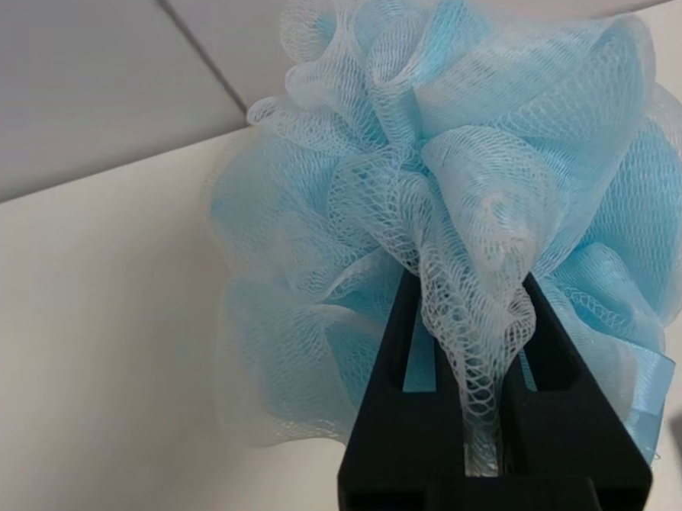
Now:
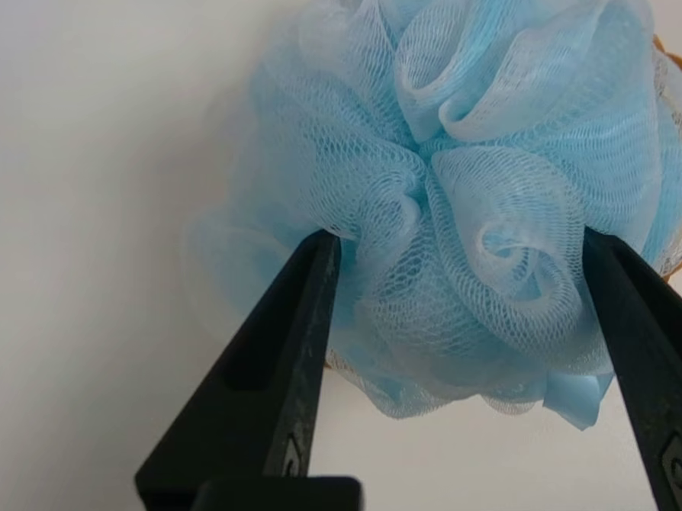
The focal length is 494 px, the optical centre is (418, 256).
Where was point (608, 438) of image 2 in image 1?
out of view
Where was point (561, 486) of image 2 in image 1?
out of view
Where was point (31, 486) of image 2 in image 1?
out of view
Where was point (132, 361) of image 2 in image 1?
out of view
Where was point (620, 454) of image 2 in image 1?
out of view
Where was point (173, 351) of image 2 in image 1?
out of view
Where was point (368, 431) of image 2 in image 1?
out of view
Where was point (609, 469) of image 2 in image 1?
out of view
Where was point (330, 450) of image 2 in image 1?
out of view
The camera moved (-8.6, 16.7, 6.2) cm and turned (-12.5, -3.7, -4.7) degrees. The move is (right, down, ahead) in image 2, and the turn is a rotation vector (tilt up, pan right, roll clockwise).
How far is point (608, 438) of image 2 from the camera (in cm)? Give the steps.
Same point in image 1: out of view, so can't triangulate
Depth ≈ 22.8 cm
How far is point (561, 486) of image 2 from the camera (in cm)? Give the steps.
Same point in image 1: out of view, so can't triangulate
Depth ≈ 22.9 cm
